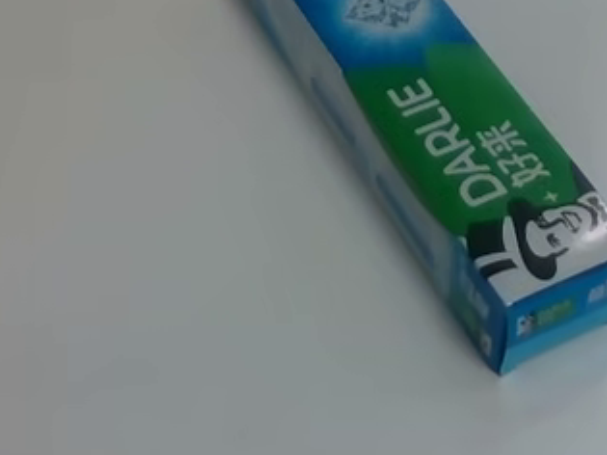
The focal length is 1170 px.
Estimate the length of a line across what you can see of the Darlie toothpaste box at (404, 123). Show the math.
Physical size ≈ 6.7 cm
Edge pixels: (353, 158), (494, 64)
Size in the image = √((494 - 353)² + (158 - 64)²) = 169 px
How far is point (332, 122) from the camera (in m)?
0.49
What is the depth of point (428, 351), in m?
0.43
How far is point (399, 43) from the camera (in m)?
0.46
